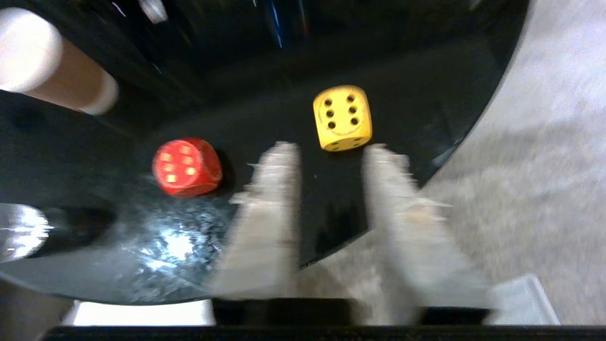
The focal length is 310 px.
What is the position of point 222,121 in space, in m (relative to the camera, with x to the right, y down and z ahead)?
(-0.096, -0.061, 0.364)

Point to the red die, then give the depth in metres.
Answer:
(187,166), 0.304 metres

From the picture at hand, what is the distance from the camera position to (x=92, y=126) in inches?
15.22

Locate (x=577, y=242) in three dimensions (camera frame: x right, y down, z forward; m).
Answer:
(0.615, 0.157, 0.670)

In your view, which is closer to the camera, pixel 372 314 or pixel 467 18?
pixel 467 18

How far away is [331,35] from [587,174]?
28.57 inches

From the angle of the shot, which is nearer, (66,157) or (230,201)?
(230,201)

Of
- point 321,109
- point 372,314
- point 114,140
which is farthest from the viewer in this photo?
point 372,314

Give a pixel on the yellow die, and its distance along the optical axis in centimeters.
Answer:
(342, 119), 29.3 centimeters

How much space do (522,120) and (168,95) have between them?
790mm

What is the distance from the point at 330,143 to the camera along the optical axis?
0.30 m

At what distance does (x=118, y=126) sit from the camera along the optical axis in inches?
15.01

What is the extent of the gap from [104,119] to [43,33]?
11.1 centimetres

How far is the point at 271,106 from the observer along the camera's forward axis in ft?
1.18

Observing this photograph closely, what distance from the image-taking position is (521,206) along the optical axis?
69.8cm

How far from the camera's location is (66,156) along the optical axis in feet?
1.26

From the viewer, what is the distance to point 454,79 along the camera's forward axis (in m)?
0.34

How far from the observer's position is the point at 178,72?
0.38 metres

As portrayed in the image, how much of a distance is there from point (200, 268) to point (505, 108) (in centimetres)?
78.6
